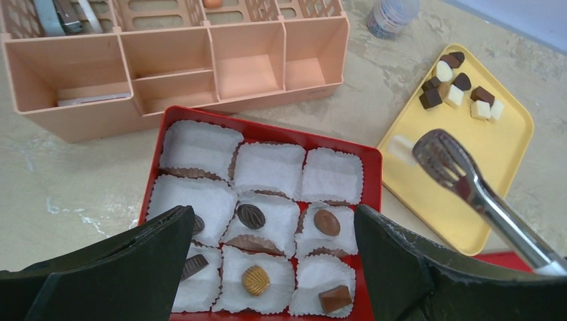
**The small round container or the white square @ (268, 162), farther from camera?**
Farther: the small round container

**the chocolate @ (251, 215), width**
I'd estimate 0.9 inches.

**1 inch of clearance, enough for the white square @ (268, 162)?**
no

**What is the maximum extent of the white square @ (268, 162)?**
About 3.2 inches.

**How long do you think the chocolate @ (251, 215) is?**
close to 1.4 inches

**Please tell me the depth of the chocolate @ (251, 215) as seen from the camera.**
Its depth is about 13.0 inches.

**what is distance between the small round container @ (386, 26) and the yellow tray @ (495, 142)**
Roughly 10.6 inches in a straight line.

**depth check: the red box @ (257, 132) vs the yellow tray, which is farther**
The yellow tray lies farther out.

